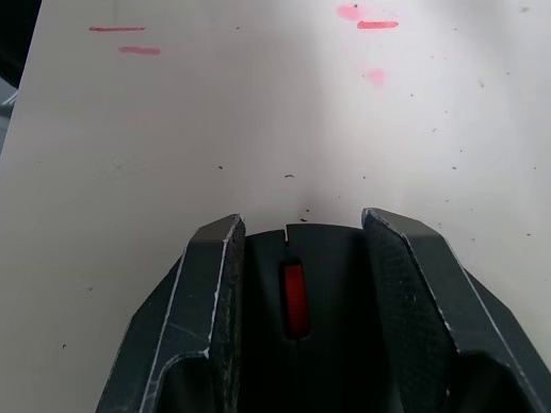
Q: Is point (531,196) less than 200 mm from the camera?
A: yes
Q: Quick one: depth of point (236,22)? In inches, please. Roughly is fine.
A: Maybe 6 in.
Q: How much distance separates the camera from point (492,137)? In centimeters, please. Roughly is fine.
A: Point (492,137) sits about 12 cm away.
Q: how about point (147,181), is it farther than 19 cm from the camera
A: no
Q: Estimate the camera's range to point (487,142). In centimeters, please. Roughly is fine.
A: Maybe 12 cm.
